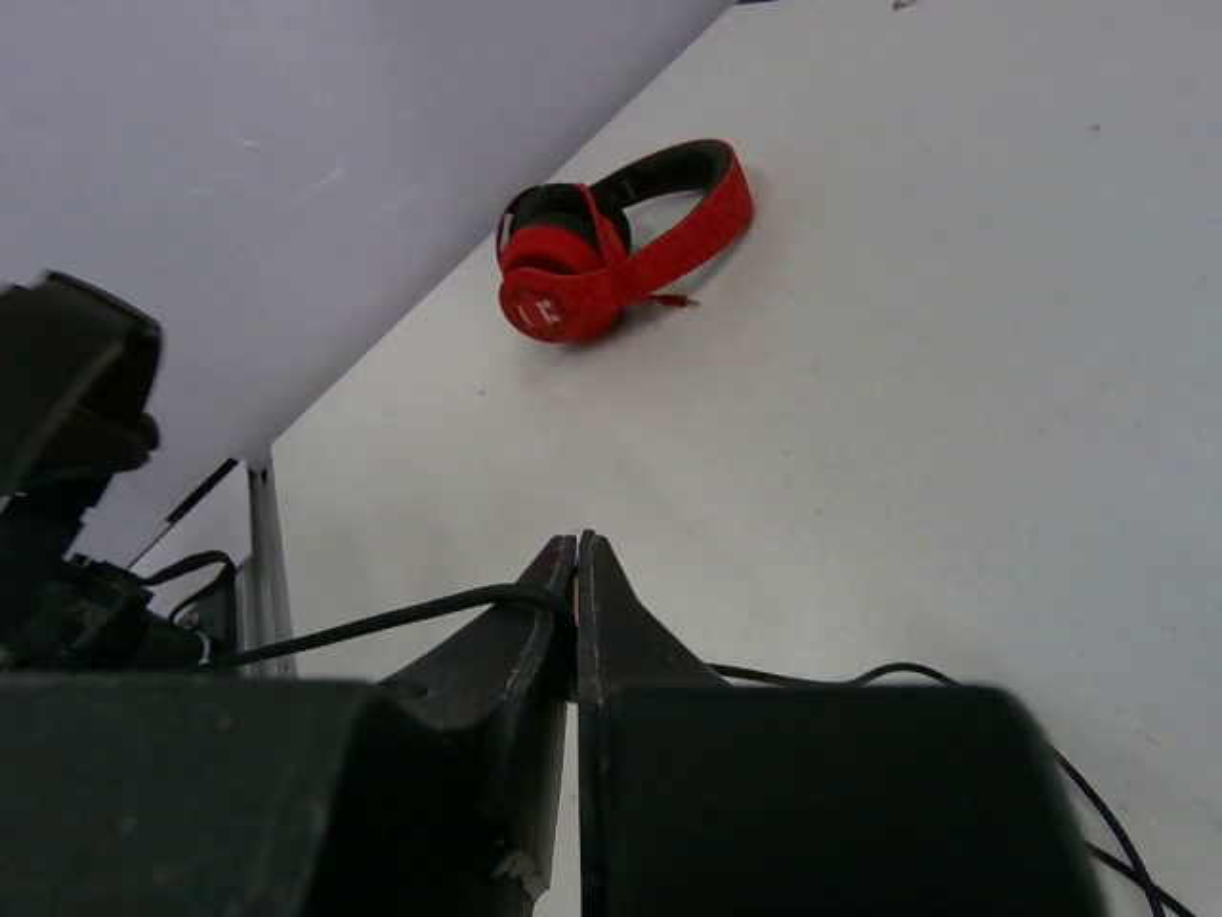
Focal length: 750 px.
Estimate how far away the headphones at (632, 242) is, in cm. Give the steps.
Real size ≈ 16.8 cm
Edges: (503, 280), (752, 207)
Size in pixels = √((752 - 503)² + (280 - 207)²) = 259 px
Distance = focal length · real size / size in pixels = 750 · 16.8 / 259 = 48.6 cm
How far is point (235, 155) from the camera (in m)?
0.674
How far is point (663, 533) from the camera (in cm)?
37.3
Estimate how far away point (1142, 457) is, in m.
0.259
